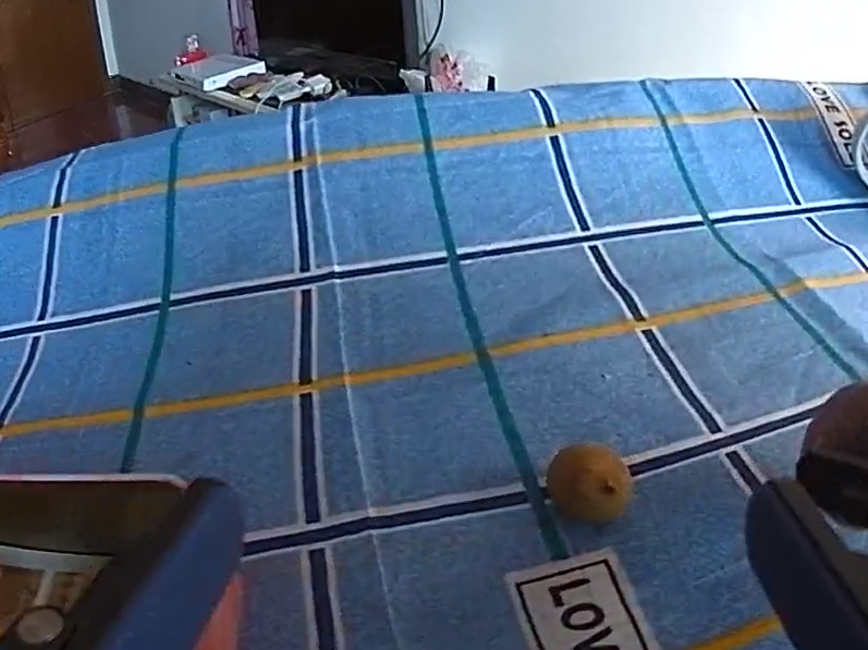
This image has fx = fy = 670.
Quick one: the small tan fruit @ [585, 478] narrower than 0.07 metres? (Y/N)
Answer: Y.
Say right or left: which way should the small tan fruit @ [585, 478] move to be centred horizontally in this photo?
Answer: Left.
